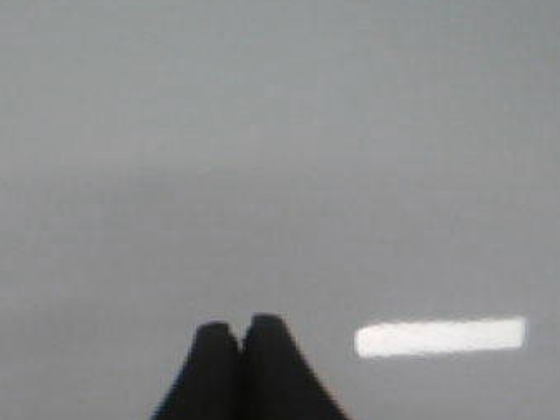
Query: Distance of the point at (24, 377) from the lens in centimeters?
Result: 19.4 cm or so.
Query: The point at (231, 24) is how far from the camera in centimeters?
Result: Approximately 19.6 cm.
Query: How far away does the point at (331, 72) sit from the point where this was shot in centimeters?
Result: 19.6 cm.
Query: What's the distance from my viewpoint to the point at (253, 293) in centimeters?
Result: Depth: 19.4 cm.
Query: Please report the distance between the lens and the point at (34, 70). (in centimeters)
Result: About 19.7 cm from the camera.
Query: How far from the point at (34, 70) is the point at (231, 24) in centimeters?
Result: approx 5.0 cm
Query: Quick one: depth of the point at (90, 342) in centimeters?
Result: 19.5 cm from the camera.
